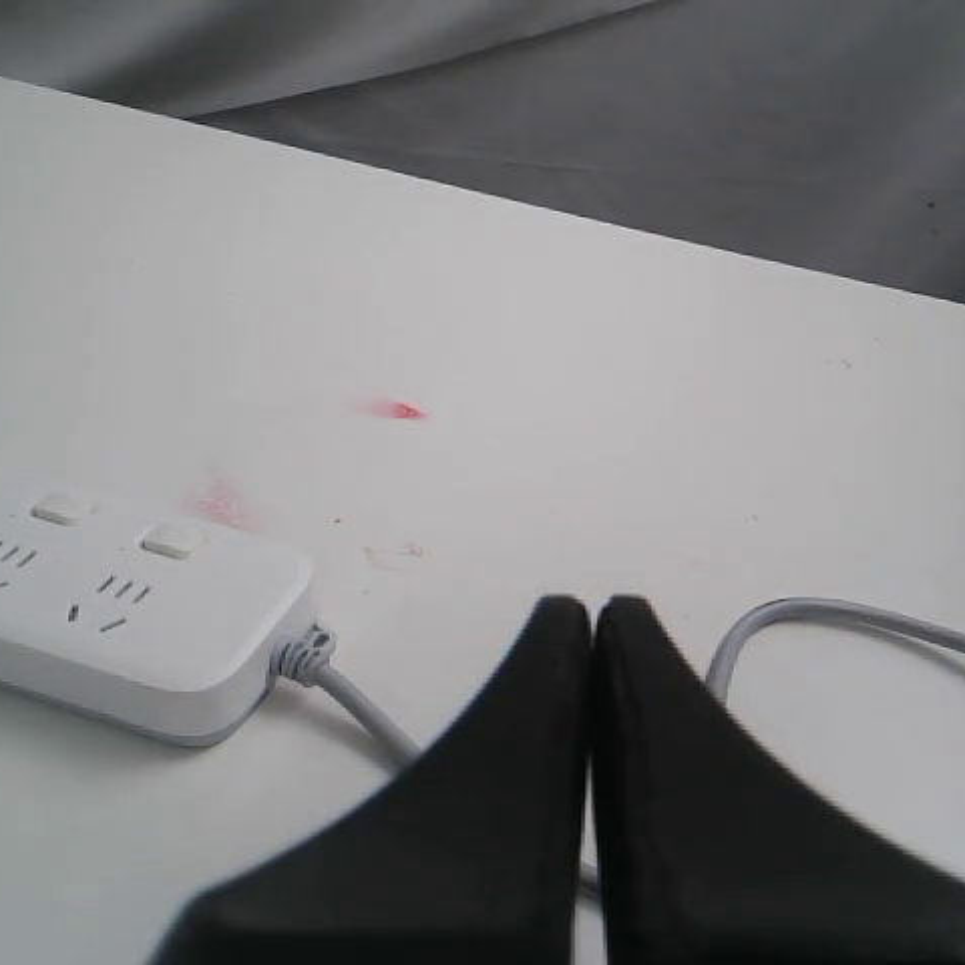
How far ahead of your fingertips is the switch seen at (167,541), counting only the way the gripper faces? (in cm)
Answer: Still 20.2 cm.
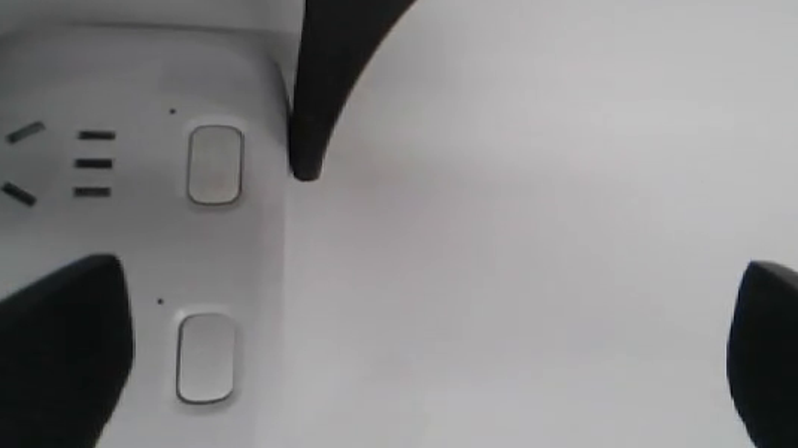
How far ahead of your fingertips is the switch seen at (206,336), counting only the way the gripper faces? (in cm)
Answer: Still 3.3 cm.
